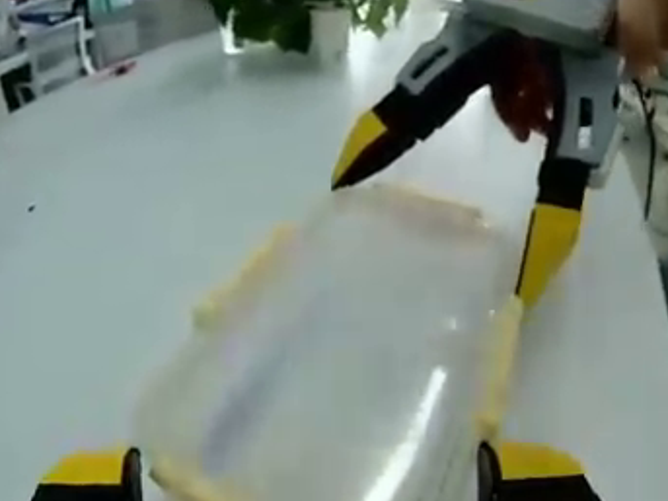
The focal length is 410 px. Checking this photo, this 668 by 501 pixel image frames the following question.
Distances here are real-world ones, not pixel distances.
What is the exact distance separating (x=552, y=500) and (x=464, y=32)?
8.34 inches

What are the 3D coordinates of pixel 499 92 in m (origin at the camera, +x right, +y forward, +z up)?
(0.095, 0.211, 0.089)

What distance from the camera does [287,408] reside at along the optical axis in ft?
0.59

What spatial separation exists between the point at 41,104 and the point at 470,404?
0.98m

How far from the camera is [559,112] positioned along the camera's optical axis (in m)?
0.16

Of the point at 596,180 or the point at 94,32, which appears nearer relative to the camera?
the point at 596,180

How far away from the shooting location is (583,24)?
0.432 ft

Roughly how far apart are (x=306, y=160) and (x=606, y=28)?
30.8 cm

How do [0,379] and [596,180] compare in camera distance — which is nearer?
[596,180]

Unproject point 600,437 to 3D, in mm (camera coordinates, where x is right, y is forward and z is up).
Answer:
(147, 174, -100)

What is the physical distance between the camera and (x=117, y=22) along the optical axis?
2.04m

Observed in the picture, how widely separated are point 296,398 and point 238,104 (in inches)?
19.13

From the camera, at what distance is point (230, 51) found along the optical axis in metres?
0.88

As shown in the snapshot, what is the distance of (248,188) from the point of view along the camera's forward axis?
1.212 feet

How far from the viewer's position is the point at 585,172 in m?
0.15

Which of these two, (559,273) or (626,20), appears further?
(559,273)

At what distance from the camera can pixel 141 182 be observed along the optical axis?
386mm
